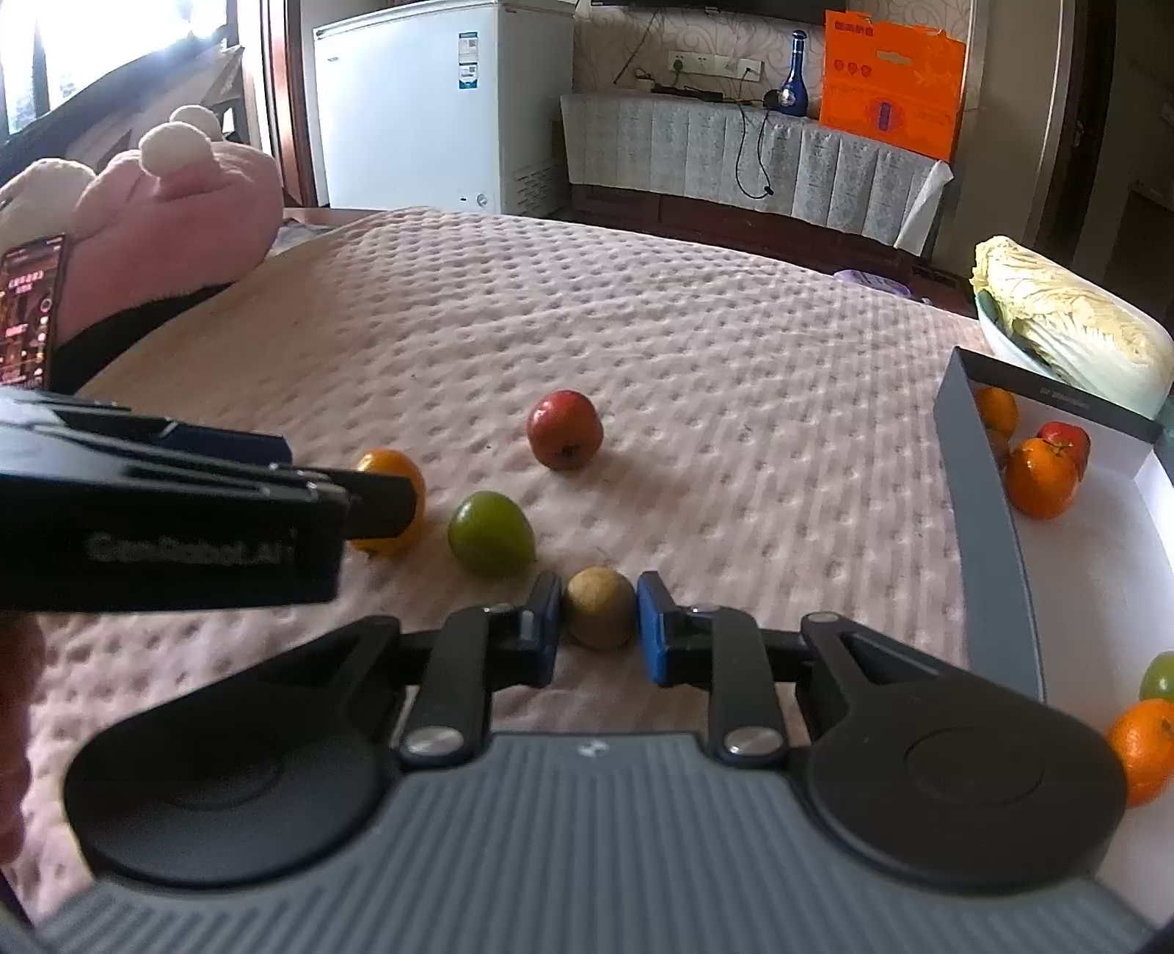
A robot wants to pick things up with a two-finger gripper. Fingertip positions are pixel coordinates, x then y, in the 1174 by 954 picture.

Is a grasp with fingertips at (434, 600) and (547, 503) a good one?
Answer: Yes

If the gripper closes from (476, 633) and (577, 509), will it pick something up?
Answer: No

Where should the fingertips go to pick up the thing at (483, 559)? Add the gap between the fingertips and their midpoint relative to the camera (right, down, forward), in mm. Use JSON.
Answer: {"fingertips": [[420, 560], [564, 539]], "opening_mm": 51, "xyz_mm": [-36, 35, 184]}

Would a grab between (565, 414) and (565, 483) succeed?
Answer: Yes

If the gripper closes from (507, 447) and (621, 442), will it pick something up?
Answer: Yes

